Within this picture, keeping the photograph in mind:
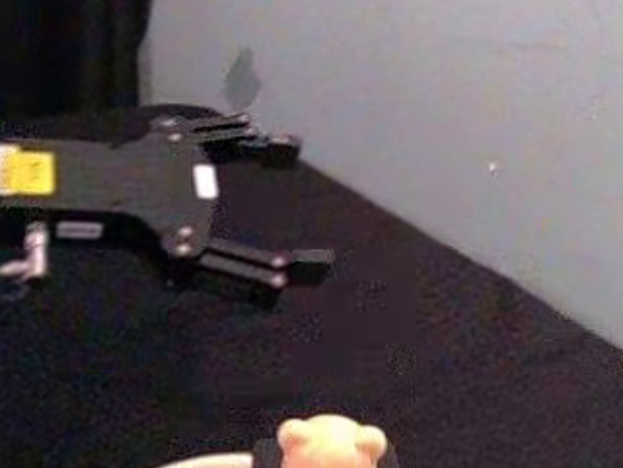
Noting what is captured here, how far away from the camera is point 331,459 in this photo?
0.136m

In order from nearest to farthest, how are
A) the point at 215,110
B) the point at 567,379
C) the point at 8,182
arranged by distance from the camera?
the point at 8,182 → the point at 567,379 → the point at 215,110

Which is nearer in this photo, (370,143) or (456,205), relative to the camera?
(456,205)

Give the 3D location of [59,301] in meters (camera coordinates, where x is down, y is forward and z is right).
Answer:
(0.042, 0.482, -0.160)

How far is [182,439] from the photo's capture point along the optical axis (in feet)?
1.270

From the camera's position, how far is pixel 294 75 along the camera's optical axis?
73.0 cm

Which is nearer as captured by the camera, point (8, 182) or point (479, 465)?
point (8, 182)

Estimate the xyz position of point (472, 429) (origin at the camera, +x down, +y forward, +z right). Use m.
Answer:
(0.105, 0.418, 0.086)

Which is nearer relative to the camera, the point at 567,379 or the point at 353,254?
the point at 567,379

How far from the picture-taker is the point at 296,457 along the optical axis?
0.139 metres

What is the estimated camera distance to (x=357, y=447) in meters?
0.140

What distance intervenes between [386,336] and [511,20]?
9.22 inches

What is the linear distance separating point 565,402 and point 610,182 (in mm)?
147

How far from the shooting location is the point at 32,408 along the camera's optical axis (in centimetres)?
39.1

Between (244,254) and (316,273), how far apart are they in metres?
0.035

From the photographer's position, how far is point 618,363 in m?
0.486

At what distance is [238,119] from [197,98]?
51.2 cm

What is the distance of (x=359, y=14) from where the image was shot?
646 mm

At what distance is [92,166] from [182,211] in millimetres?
45

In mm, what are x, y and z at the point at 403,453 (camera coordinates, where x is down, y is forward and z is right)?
(112, 396, 47)

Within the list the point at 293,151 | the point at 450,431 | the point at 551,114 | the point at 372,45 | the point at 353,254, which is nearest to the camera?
the point at 293,151

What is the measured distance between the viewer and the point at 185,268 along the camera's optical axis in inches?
12.68

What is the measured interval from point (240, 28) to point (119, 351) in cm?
44.3
